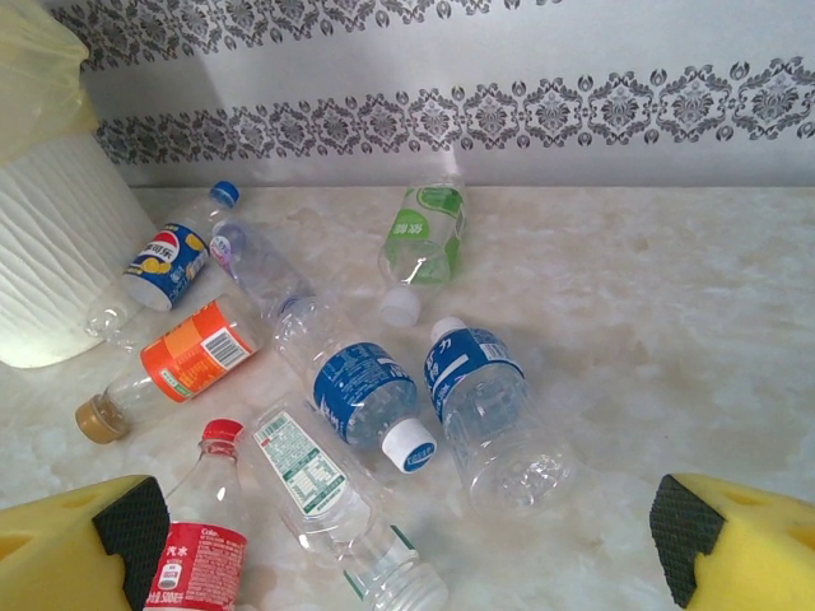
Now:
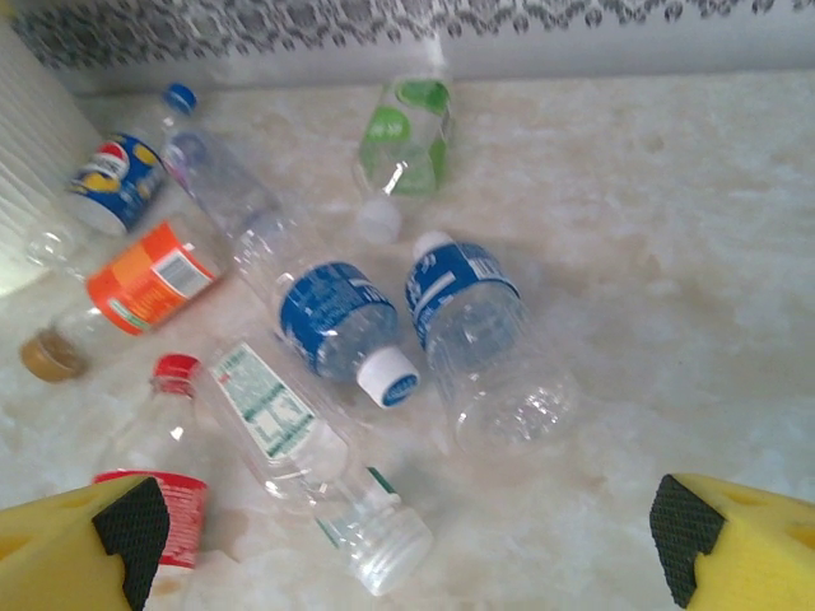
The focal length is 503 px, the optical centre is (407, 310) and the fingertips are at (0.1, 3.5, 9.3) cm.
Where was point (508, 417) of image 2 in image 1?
[514, 482]
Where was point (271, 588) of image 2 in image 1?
out of view
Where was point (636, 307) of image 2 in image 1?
[626, 387]
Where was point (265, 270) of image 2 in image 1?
[301, 347]
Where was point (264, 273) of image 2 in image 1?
[300, 349]
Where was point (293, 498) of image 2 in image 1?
[323, 552]
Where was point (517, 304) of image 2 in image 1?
[522, 383]
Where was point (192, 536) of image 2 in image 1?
[235, 588]
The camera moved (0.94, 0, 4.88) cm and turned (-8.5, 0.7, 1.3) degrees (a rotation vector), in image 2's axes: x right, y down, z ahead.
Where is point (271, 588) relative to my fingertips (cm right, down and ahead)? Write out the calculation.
Same point in image 1: out of view, so can't triangulate
Estimated depth ≈ 27.5 cm
Right of the camera ≈ -7.5 cm
Down from the camera ≈ 15.4 cm
From the fingertips = (right, down, depth) − fingertips = (-7.5, 15.4, 27.5) − (0.1, 3.5, 9.3) = (-7.6, 11.9, 18.2) cm
Between the fingers? no
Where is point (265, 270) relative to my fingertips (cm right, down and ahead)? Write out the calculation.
Same point in image 1: (301, 347)
Lens distortion: small
Corrected for the turn = (301, 347) rotated by (8.5, -0.7, -1.3) degrees = (295, 275)
Parallax in x = 295 − 265 = 30 px
Pixels from centre = 295 − 407 = -112 px
Depth = (focal length × move right − pixels from centre × move ahead) ÷ parallax = (503 × 0.94 − (-112) × 4.88) ÷ 30 = (472.82 − (-546.56)) ÷ 30 = 1019.38 ÷ 30 = 34.0 cm
Right of the camera = (x − centre x) × depth ÷ focal length = (265 − 407) × 34.0 ÷ 503 = -9.6 cm
Down from the camera = (y − centre y) × depth ÷ focal length = (270 − 310) × 34.0 ÷ 503 = -2.7 cm
From the fingertips = (right, down, depth) − fingertips = (-9.6, -2.7, 34.0) − (0.1, 3.5, 9.3) = (-9.7, -6.2, 24.7) cm
Between the fingers? no
